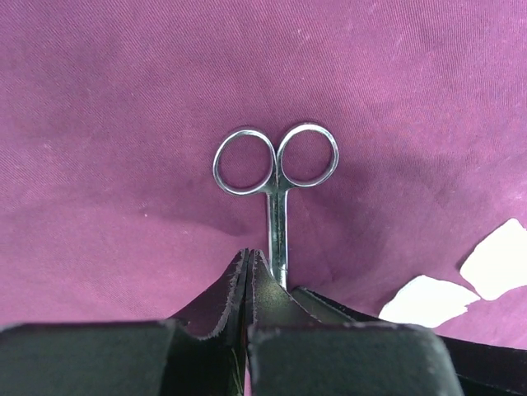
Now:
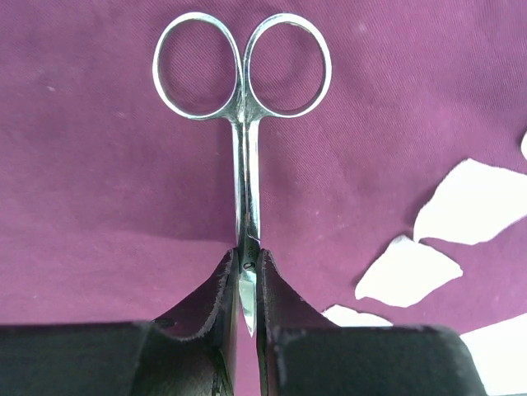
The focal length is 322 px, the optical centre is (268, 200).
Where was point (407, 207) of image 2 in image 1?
[375, 302]
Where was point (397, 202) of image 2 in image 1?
[368, 298]
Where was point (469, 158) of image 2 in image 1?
[423, 274]
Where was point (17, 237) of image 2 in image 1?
[83, 302]
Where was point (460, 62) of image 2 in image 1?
[422, 219]
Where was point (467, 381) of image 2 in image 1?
on the gripper
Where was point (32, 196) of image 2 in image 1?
[106, 277]
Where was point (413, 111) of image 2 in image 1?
[387, 244]
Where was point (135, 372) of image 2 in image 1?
on the gripper
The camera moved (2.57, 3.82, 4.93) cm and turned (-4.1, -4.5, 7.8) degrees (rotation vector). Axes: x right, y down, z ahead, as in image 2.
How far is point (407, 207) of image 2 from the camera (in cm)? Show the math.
In image 1: (375, 302)
Lens distortion: small
Corrected for the turn = (375, 302) rotated by (4.1, 4.5, -7.8) degrees = (413, 263)
Shift in y = 263 - 207 = 56 px
Pixels from centre = 263 - 200 = 63 px
Depth = (focal length * move down - pixels from centre * move ahead) / shift = (322 * 3.82 - 63 * 4.93) / 56 = (1230.04 - 310.59) / 56 = 919.45 / 56 = 16.4 cm
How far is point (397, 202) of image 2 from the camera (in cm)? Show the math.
In image 1: (368, 298)
Lens distortion: small
Corrected for the turn = (368, 298) rotated by (4.1, 4.5, -7.8) degrees = (405, 260)
Shift in y = 260 - 202 = 58 px
Pixels from centre = 260 - 200 = 60 px
Depth = (focal length * move down - pixels from centre * move ahead) / shift = (322 * 3.82 - 60 * 4.93) / 58 = (1230.04 - 295.8) / 58 = 934.24 / 58 = 16.1 cm
